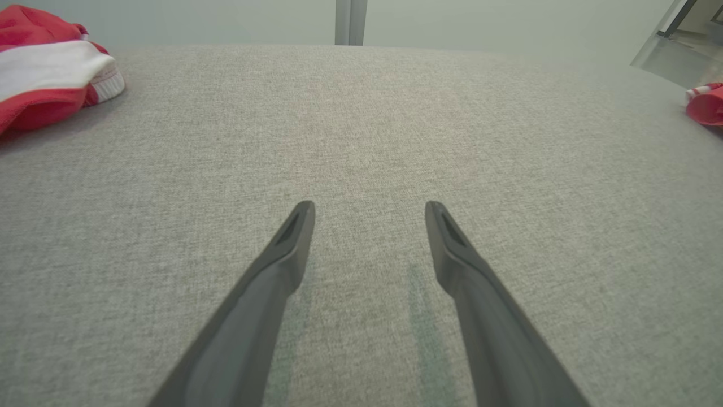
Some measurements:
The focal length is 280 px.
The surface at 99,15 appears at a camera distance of 482 mm.
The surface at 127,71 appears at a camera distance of 221 mm.
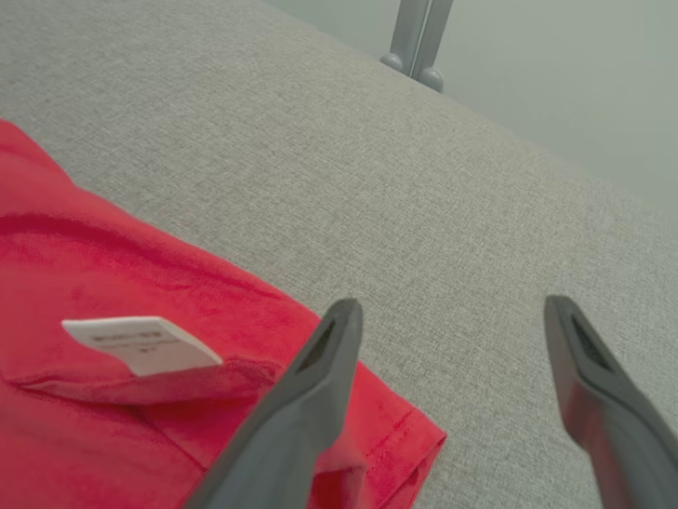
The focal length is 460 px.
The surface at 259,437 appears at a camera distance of 72 mm.
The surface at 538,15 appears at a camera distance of 597 mm.
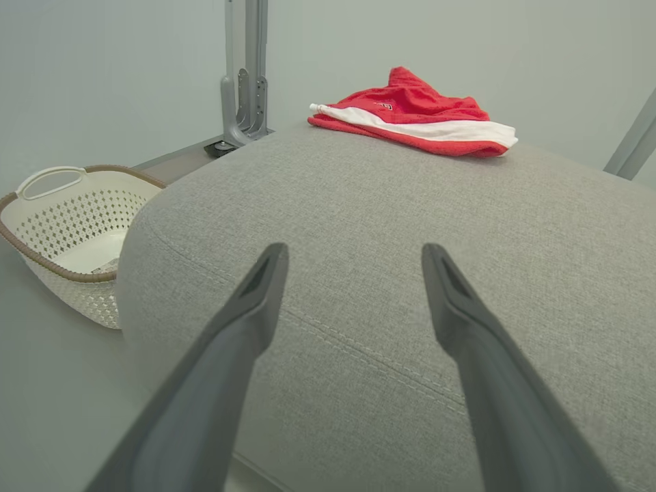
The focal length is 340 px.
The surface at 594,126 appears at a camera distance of 703 mm.
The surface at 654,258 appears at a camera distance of 287 mm.
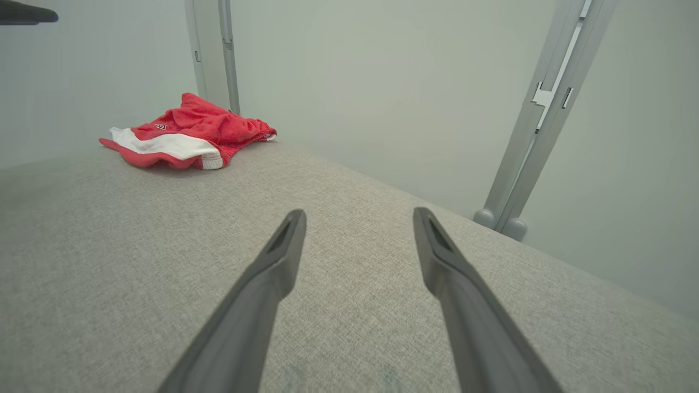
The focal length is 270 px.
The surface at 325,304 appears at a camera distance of 180 mm.
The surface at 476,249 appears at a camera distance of 258 mm.
